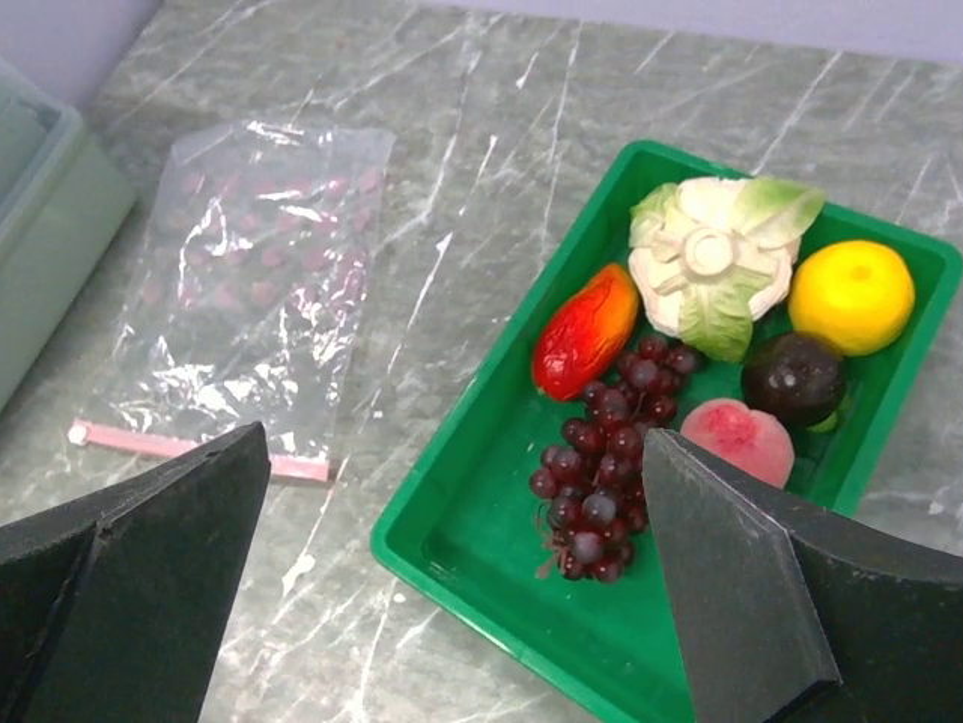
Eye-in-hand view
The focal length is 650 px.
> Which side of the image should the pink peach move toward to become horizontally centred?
left
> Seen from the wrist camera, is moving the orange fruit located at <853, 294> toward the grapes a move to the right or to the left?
left
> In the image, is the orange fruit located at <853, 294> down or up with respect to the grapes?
up
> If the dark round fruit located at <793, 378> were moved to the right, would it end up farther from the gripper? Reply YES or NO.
YES
